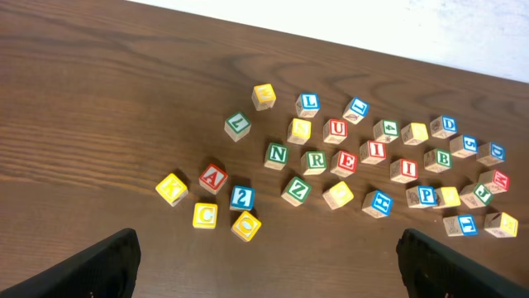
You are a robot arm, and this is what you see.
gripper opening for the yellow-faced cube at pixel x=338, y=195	3.9 cm
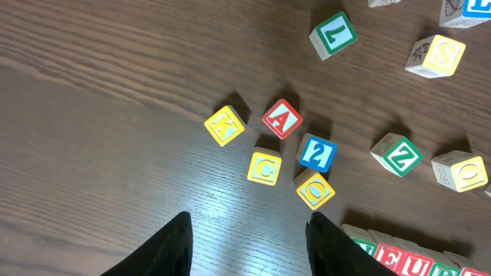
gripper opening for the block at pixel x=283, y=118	3.1 cm
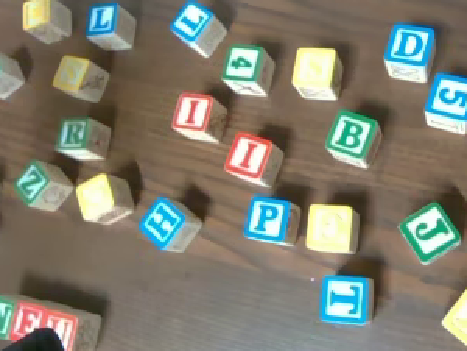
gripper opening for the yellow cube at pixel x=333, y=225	3.5 cm
